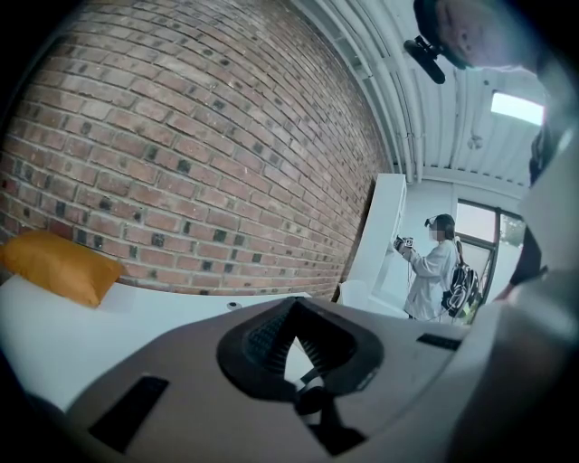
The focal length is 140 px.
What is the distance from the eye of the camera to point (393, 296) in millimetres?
1471

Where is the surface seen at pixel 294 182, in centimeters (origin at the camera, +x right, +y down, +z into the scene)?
(1.7, -22.3, 60.6)

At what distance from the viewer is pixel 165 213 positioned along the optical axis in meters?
0.317

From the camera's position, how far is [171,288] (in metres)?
0.358

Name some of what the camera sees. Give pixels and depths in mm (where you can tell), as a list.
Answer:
- person [439,267]
- brick wall [181,145]: 298 mm

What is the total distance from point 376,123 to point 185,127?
5.866 ft

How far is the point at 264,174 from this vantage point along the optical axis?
1.650 feet

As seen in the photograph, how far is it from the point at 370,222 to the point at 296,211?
832 millimetres

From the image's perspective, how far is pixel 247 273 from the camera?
1.808ft

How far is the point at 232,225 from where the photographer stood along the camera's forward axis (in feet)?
1.535

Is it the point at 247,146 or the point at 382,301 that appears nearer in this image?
the point at 247,146

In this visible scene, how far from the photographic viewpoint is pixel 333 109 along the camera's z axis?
0.662 m

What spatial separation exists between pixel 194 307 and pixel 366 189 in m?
1.473

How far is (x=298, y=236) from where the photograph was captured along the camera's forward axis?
0.708 meters

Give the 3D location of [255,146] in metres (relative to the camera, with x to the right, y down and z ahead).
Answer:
(-0.130, -0.310, 0.450)

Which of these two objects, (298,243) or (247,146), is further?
(298,243)

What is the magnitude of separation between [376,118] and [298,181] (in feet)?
4.721

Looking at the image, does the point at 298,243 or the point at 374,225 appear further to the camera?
the point at 374,225
